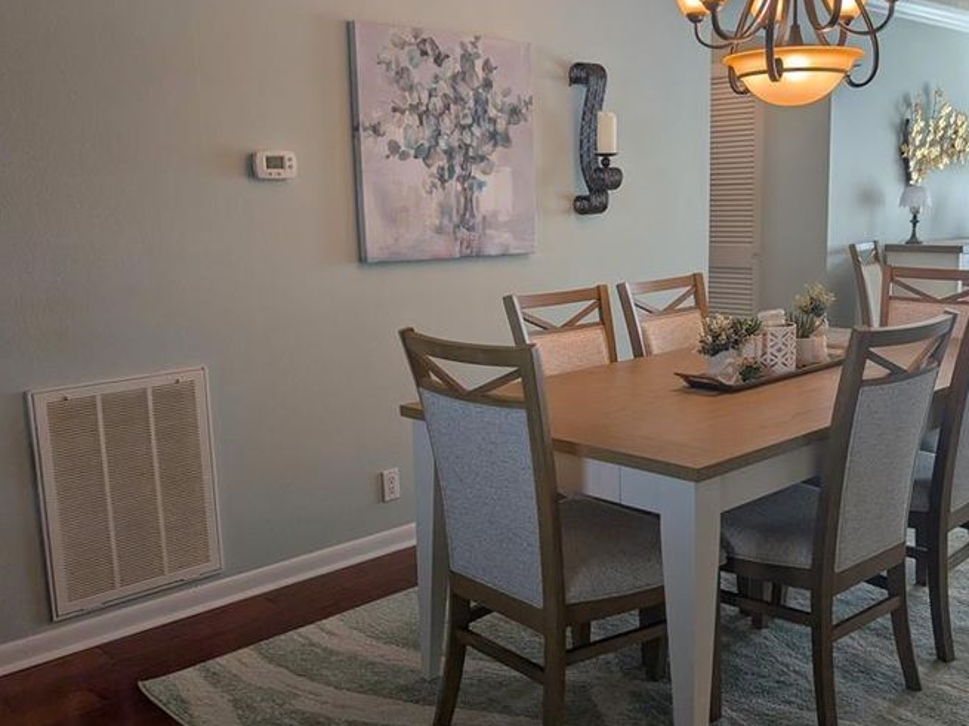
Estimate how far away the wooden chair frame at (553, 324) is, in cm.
320.5
